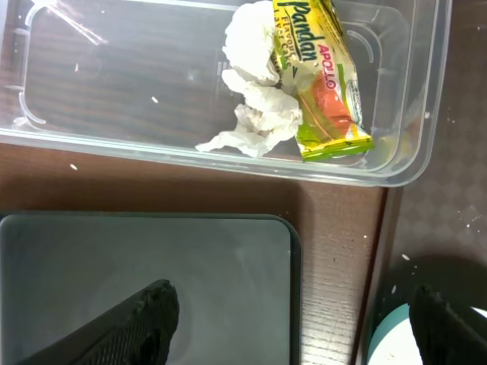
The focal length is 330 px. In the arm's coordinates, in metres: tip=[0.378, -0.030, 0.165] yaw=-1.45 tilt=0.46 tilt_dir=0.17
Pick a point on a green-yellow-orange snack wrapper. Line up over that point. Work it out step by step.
Green-yellow-orange snack wrapper: at (320, 91)
Where the gripper would land: (295, 226)
Offset right in the image ≈ 0.017 m
Offset up in the image ≈ 0.103 m
Image right, in the arm's axes = (cos(yaw), sin(yaw)) = (cos(-1.45), sin(-1.45)) = (0.121, -0.993)
Image up, in the arm's axes = (-sin(yaw), cos(yaw)) = (0.993, 0.121)
Move = offset right * image right + offset up * image up = 0.017 * (0.121, -0.993) + 0.103 * (0.993, 0.121) = (0.104, -0.004) m
Target = tip + move = (0.378, -0.030) + (0.104, -0.004) = (0.482, -0.034) m
Distance to move = sqrt(0.104^2 + (-0.004)^2) = 0.104 m
Lined up to begin with (within 0.02 m)? 0.104 >= 0.02, so no
